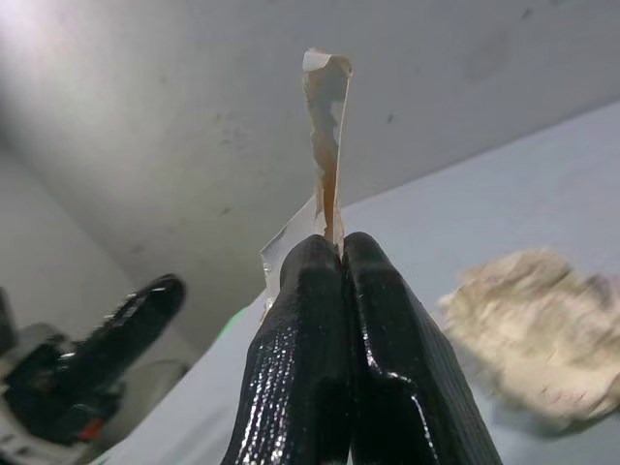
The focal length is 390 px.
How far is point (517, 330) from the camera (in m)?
0.246
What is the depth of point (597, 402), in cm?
19.5
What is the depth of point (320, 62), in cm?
10.6
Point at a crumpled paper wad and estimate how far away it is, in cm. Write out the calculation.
Location: (538, 325)
Opposite edges: (528, 249), (528, 434)
Apparent size = 434 - 249 = 185 px
Physical size ~ 11.8 cm
Depth = focal length * physical size / apparent size = 390 * 11.8 / 185 = 24.9 cm
